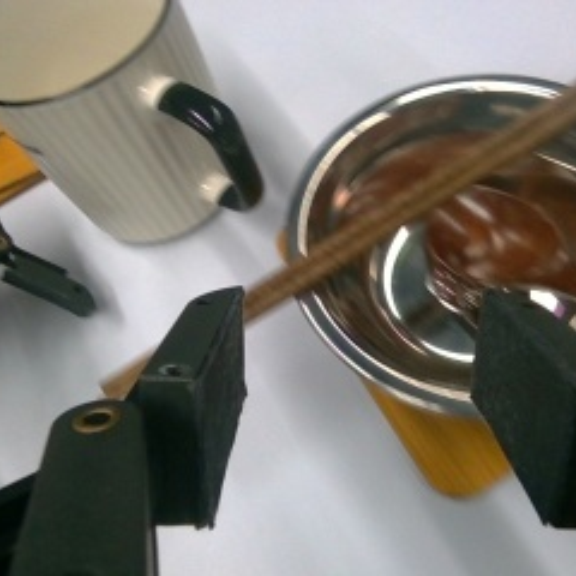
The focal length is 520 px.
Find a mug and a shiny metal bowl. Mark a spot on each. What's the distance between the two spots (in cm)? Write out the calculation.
Mug: pixel (82, 70), depth: about 18.2 cm
Shiny metal bowl: pixel (375, 313), depth: about 21.2 cm
Offset across the image: about 13.7 cm
Depth offset = 21.2 - 18.2 = 3.0 cm
Distance = sqrt(offset across the image^2 + depth offset^2) = sqrt(13.7^2 + 3.0^2) = 14.0 cm
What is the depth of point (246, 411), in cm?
21.4
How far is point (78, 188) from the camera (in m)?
0.222
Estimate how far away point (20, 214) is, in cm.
28.6
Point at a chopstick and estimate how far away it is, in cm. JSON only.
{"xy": [548, 121], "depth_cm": 18.3}
